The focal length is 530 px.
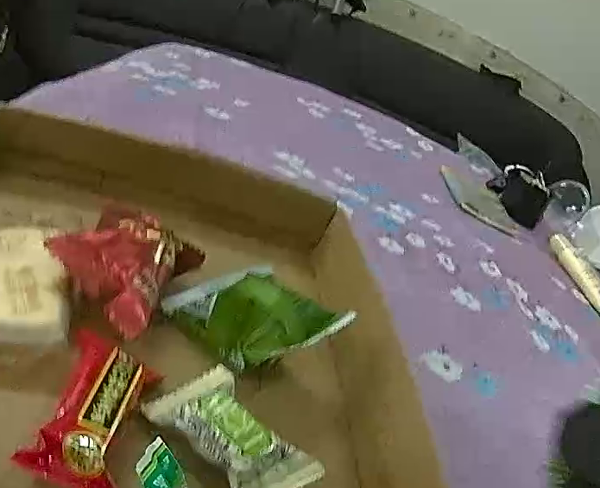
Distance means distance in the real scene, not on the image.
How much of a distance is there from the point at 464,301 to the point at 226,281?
7.79 inches

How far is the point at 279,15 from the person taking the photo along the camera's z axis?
1.440m

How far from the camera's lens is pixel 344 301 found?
0.843 ft

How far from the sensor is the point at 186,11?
55.57 inches

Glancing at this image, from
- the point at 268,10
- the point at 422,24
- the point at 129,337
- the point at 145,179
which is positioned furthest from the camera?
the point at 422,24

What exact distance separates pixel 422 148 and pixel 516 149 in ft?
3.446

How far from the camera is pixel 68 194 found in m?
0.262

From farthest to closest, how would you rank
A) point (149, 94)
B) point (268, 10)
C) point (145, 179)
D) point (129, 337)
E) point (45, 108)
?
point (268, 10)
point (149, 94)
point (45, 108)
point (145, 179)
point (129, 337)

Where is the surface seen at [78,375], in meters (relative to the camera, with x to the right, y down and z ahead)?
(-0.067, 0.038, 0.148)

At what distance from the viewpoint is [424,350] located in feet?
0.942

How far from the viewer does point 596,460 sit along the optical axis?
0.365ft

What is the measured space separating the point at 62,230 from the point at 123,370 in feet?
0.354

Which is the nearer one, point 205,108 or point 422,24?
point 205,108

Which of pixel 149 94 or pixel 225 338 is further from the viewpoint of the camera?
pixel 149 94

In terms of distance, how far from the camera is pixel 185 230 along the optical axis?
27.7 cm

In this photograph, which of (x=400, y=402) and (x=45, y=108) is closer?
(x=400, y=402)

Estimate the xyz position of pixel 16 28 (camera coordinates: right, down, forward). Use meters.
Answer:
(-0.785, -0.720, 1.364)

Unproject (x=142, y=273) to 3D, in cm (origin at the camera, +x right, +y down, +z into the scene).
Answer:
(-5.7, 1.0, 18.9)

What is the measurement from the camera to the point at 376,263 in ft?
1.149

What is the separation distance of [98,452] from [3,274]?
0.091 meters

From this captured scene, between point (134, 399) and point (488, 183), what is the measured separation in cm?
60.9

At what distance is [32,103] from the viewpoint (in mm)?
358

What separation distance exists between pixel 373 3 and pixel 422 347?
1597mm
